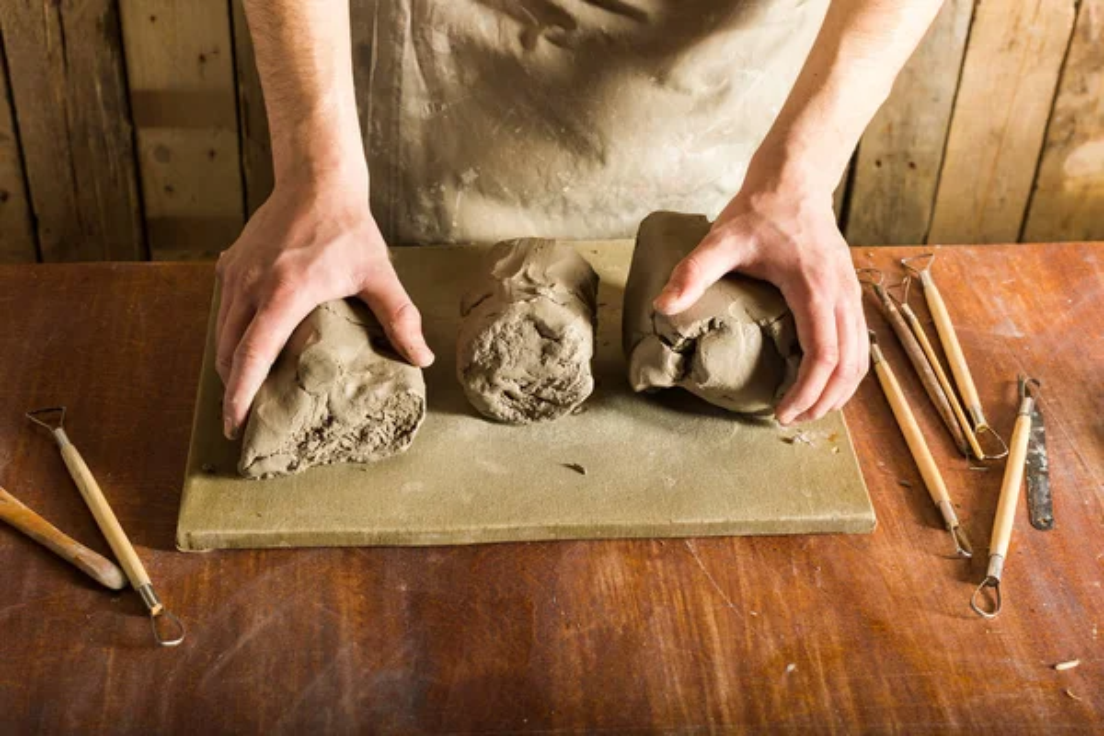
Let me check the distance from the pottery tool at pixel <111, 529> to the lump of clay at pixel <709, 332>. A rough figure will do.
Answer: I get 0.4 m.
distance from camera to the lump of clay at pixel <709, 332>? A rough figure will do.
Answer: It's roughly 1.3 m from the lens.
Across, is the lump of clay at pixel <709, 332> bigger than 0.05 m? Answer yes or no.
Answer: yes
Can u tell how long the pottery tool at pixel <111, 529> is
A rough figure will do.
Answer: close to 0.2 m
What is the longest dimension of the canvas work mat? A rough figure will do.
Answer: Estimated 0.5 m.
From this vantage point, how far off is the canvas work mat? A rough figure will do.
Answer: Estimated at 1.3 m.
